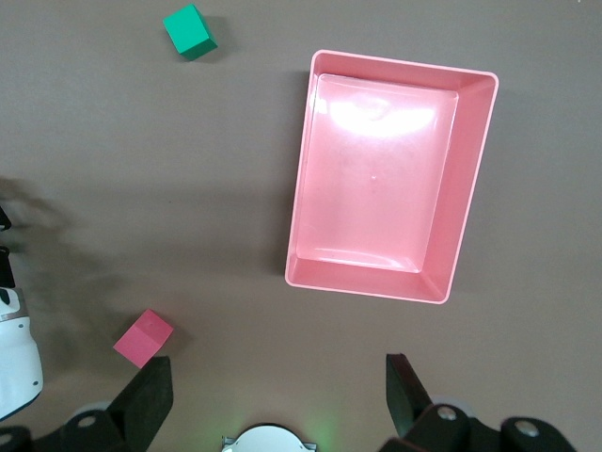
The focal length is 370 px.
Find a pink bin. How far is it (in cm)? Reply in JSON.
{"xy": [396, 129], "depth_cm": 57.2}
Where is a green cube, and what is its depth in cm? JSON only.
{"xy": [186, 27], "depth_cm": 50.0}
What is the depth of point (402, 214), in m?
0.605
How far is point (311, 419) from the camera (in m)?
0.704
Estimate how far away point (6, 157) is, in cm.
59.9
